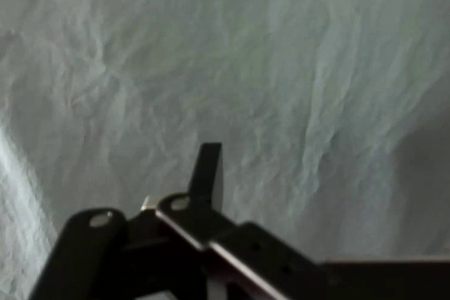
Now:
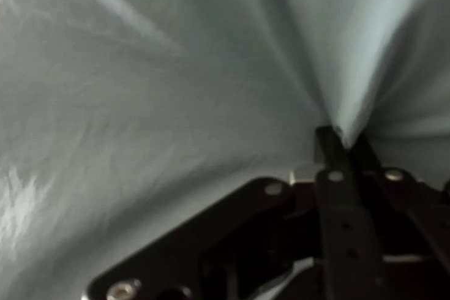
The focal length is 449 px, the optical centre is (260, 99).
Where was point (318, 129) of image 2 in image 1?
moved
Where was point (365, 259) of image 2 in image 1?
on the gripper
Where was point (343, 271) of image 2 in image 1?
on the gripper
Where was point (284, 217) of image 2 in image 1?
on the gripper
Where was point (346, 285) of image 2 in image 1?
on the gripper
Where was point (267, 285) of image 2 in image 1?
on the gripper
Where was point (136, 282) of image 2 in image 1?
on the gripper
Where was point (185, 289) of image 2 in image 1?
on the gripper
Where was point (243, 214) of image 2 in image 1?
on the gripper
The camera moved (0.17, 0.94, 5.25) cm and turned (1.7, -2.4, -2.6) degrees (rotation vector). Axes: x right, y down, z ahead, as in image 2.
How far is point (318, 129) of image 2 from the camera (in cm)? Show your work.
Match in image 1: it moved, so can't triangulate
Depth ~ 16.5 cm
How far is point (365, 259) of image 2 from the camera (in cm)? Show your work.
Match in image 1: it moves with the camera, so can't triangulate
Depth ~ 8.7 cm
